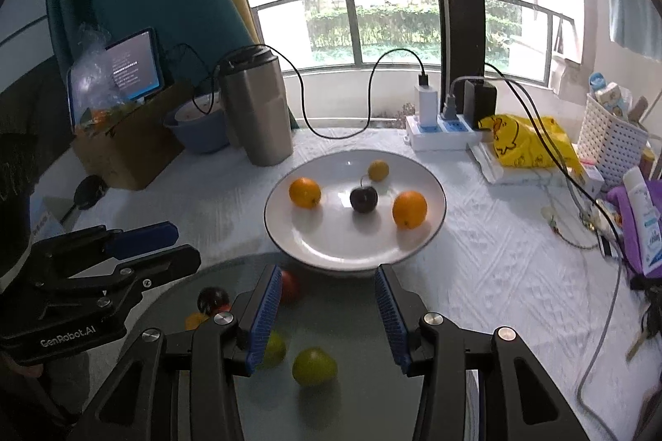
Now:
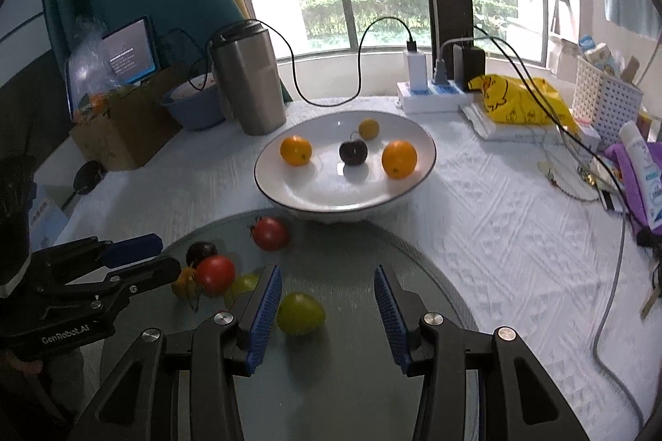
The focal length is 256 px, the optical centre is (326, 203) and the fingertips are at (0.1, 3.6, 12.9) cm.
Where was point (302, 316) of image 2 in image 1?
[316, 370]
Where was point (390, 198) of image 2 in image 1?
[401, 256]
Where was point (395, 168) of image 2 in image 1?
[405, 221]
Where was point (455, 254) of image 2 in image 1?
[459, 308]
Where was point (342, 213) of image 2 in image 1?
[353, 269]
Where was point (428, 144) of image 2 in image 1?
[438, 193]
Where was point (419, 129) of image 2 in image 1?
[429, 175]
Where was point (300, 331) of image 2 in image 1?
[313, 383]
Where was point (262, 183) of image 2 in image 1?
[270, 227]
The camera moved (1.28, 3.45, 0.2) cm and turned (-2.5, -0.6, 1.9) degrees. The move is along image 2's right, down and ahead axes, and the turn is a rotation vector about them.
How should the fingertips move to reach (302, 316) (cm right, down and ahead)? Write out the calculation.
Match in image 1: (316, 370)
Lens distortion: too large to triangulate
Depth by eye ≈ 13.7 cm
Right of the camera ≈ -1.4 cm
Down from the camera ≈ 6.5 cm
Offset = (right, down, depth) - fingertips = (-1.4, 6.5, 13.7) - (0.1, 3.6, 12.9) = (-1.5, 2.9, 0.8) cm
Between the fingers? no
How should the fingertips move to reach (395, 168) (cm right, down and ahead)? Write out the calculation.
Match in image 1: (405, 221)
Lens distortion: small
Corrected for the turn = (405, 221) rotated by (2.5, 0.6, -1.9) degrees = (408, 207)
Disparity in y = 207 - 168 = 39 px
Pixels from centre = 207 - 203 = 4 px
Depth = (focal length × move down - pixels from centre × move ahead) / disparity = (256 × 3.45 - 4 × 0.2) / 39 = (883.2 - 0.8) / 39 = 882.4 / 39 = 22.6 cm
Right of the camera = (x - centre x) × depth / focal length = (395 - 326) × 22.6 / 256 = 6.1 cm
Down from the camera = (y - centre y) × depth / focal length = (168 - 203) × 22.6 / 256 = -3.1 cm
Offset = (right, down, depth) - fingertips = (6.1, -3.1, 22.6) - (0.1, 3.6, 12.9) = (6.0, -6.7, 9.7) cm
Between the fingers? no
